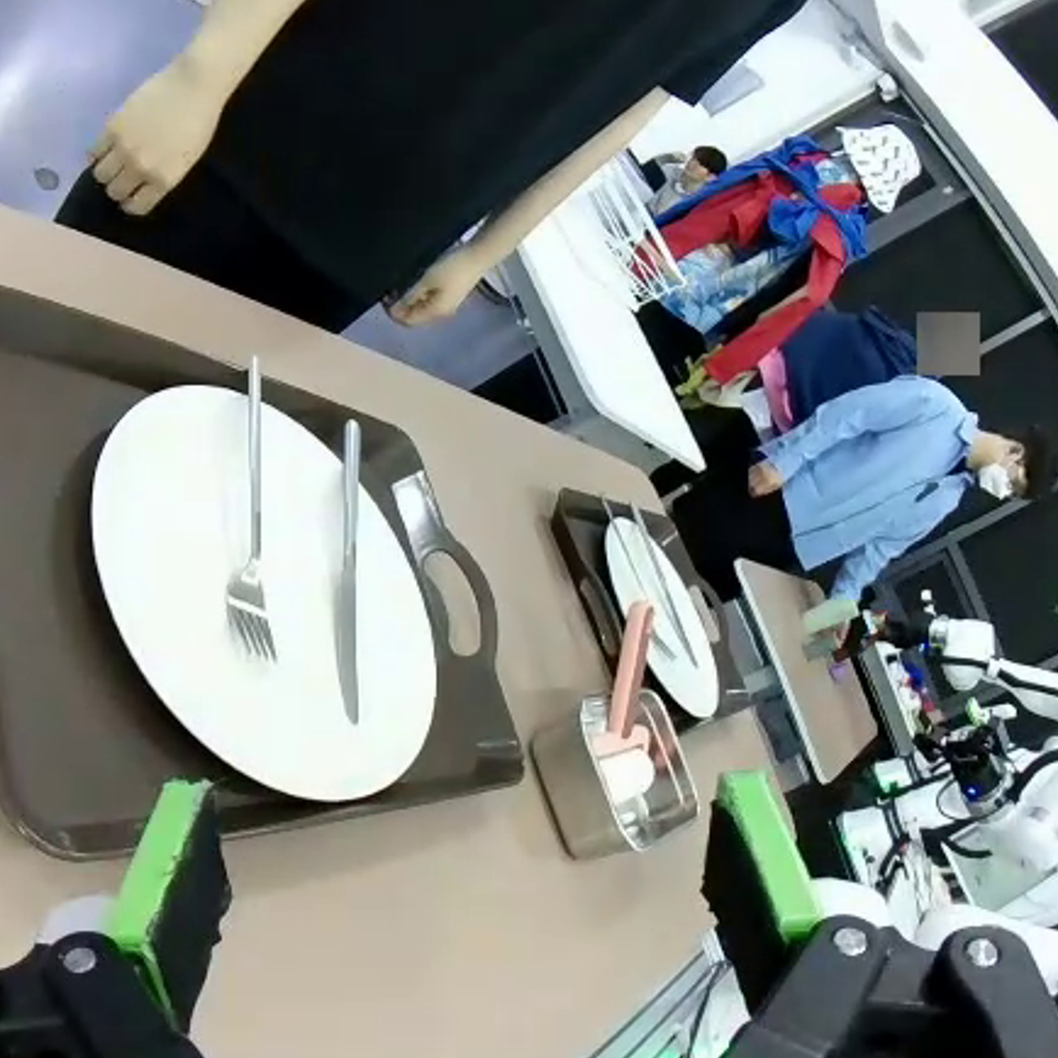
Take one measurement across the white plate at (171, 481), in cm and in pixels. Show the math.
Real size ≈ 25.4 cm
Opposite edges: (149, 400), (376, 790)
Apparent size = √((376 − 149)² + (790 − 400)²) = 451 px
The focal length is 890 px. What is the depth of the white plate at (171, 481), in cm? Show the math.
Depth = focal length × real size ÷ apparent size = 890 × 25.4 ÷ 451 = 50.1 cm
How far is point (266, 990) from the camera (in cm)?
38.2
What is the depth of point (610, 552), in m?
0.960
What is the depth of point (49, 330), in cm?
43.6
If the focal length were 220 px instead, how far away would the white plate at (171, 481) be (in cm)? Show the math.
Depth = focal length × real size ÷ apparent size = 220 × 25.4 ÷ 451 = 12.4 cm
